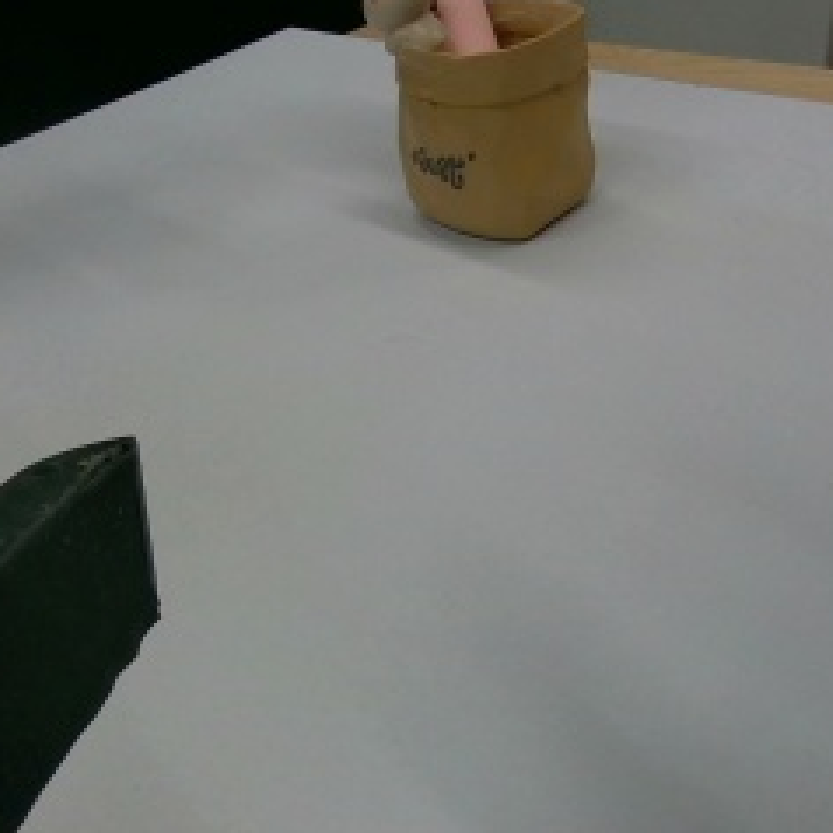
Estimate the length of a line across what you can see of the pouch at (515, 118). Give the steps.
Physical span ≈ 7.5 cm
Opposite edges: (401, 128), (585, 112)
Apparent span = √((585 − 401)² + (128 − 112)²) = 185 px
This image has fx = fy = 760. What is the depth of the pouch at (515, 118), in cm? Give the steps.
Depth = focal length × physical span / apparent span = 760 × 7.5 / 185 = 30.8 cm
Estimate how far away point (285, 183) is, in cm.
40.8
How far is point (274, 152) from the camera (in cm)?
44.7
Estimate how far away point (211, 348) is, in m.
0.30
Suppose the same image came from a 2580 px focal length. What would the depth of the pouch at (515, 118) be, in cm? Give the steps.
Depth = focal length × physical span / apparent span = 2580 × 7.5 / 185 = 104.6 cm
